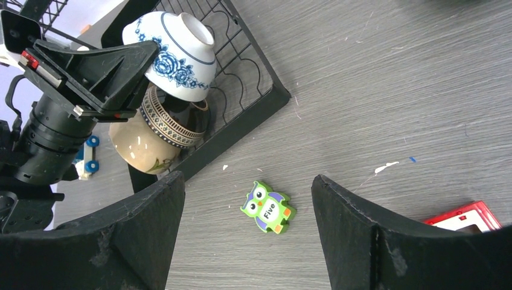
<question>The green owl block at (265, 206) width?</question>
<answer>Around 2.6 inches.</answer>
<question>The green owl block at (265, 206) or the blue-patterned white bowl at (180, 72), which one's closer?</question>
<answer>The blue-patterned white bowl.</answer>
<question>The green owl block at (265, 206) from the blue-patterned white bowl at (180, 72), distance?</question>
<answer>Around 7.9 inches.</answer>
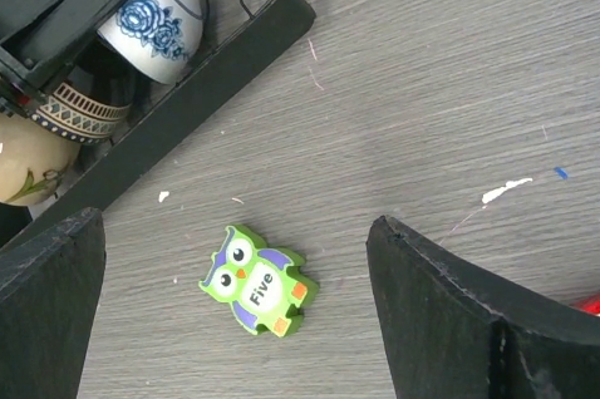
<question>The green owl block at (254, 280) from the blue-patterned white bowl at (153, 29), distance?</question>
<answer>Around 6.5 inches.</answer>
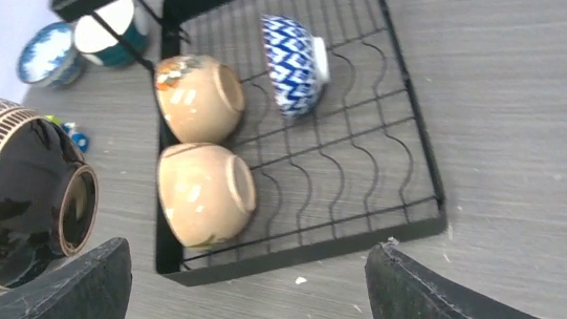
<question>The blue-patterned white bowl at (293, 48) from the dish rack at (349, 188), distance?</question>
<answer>Around 6.0 inches.</answer>
